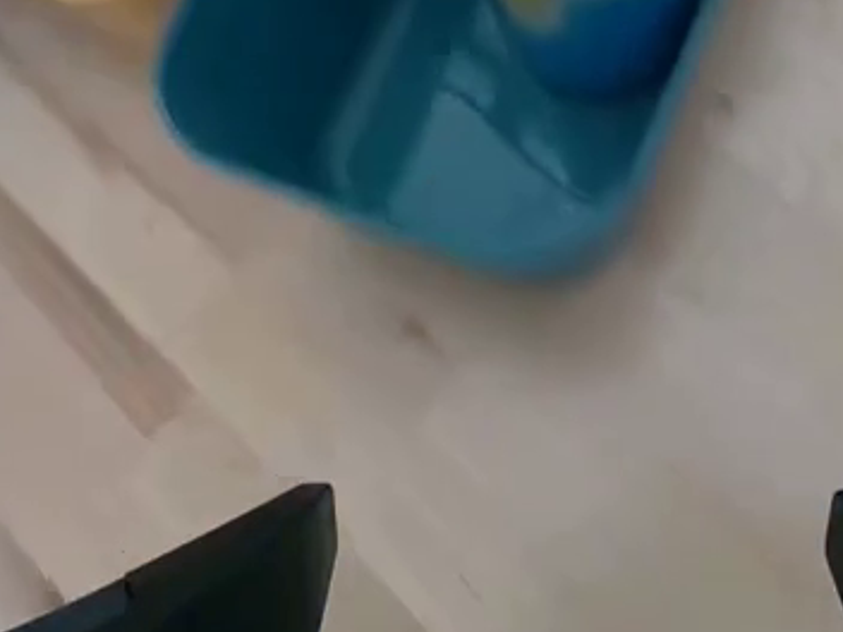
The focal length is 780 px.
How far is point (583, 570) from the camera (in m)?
0.250
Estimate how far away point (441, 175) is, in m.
0.279
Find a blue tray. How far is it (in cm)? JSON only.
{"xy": [346, 82], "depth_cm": 28.5}
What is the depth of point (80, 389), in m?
0.305
